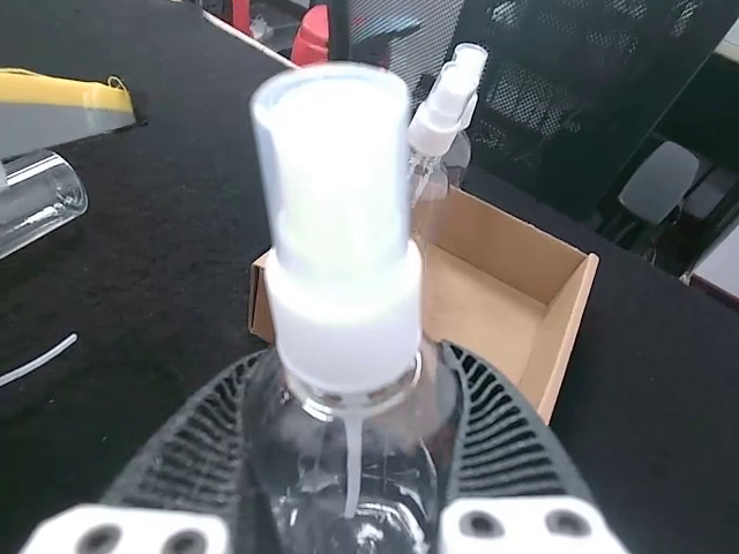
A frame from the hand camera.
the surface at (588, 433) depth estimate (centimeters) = 29.1
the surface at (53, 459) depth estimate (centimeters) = 22.3
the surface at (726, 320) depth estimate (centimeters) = 39.3
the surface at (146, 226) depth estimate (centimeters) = 32.6
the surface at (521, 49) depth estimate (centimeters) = 59.3
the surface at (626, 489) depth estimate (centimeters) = 27.1
